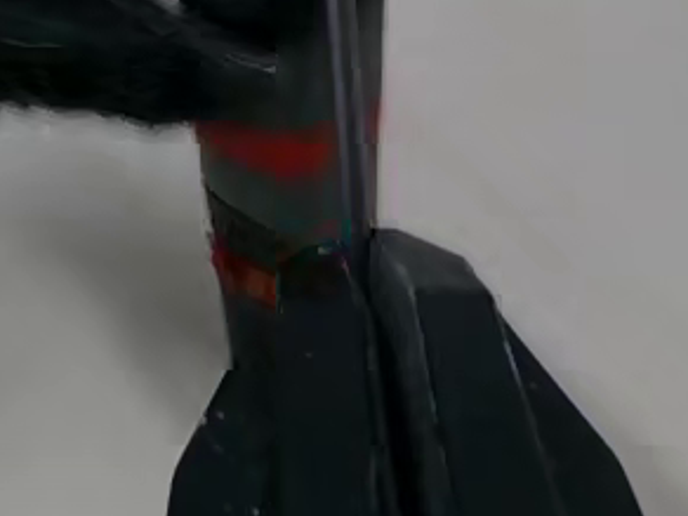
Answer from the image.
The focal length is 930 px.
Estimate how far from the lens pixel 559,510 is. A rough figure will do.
6 centimeters
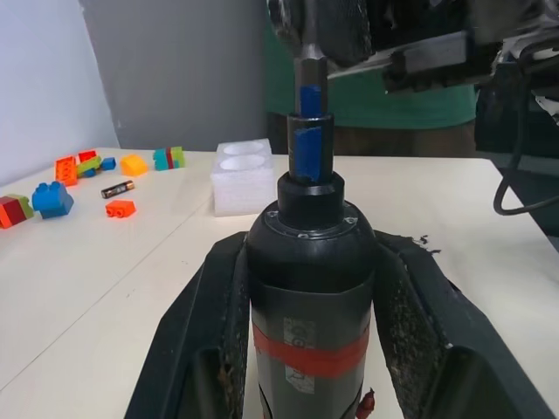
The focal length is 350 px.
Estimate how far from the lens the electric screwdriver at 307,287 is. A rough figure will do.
7 centimeters
